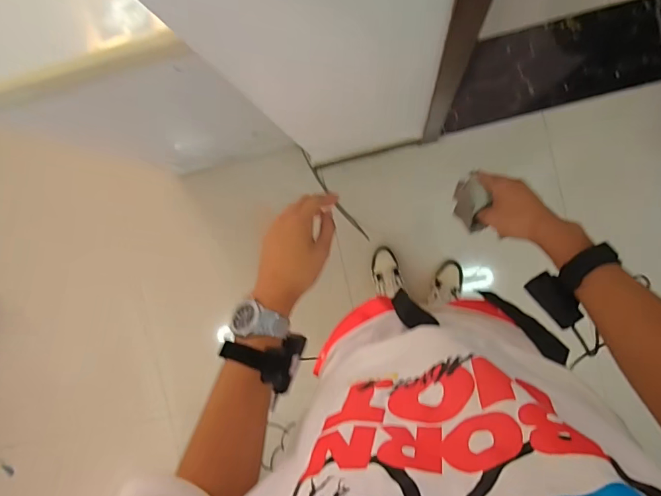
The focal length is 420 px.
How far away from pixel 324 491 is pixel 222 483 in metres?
0.17

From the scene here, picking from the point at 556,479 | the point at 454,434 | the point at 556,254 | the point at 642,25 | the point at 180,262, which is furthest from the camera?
the point at 180,262

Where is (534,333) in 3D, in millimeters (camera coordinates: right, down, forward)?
(287, 120, 578)

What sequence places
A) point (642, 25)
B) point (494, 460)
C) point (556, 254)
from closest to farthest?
point (494, 460), point (556, 254), point (642, 25)

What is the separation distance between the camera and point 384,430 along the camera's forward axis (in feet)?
1.05

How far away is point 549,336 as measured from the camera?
0.56 m

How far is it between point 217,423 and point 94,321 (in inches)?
79.69

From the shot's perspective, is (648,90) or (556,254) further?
(648,90)

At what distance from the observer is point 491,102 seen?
160.9 centimetres

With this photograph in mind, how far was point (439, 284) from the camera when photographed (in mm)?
1560

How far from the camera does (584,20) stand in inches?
60.21

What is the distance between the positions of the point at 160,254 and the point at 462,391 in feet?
6.62

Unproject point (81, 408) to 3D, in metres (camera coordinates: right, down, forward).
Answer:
(-1.198, 0.773, 2.084)

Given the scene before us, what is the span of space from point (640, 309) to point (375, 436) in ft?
0.97

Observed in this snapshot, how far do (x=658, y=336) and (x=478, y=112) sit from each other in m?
1.43

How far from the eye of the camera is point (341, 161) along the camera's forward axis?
160.7cm

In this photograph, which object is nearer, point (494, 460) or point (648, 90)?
point (494, 460)

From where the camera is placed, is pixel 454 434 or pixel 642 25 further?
pixel 642 25

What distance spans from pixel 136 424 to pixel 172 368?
0.33m

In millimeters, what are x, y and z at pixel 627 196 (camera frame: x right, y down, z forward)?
(1244, -215, 1698)

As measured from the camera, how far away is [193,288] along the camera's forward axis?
6.810 feet

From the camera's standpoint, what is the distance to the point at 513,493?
0.23 m

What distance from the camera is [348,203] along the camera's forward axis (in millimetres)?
1699
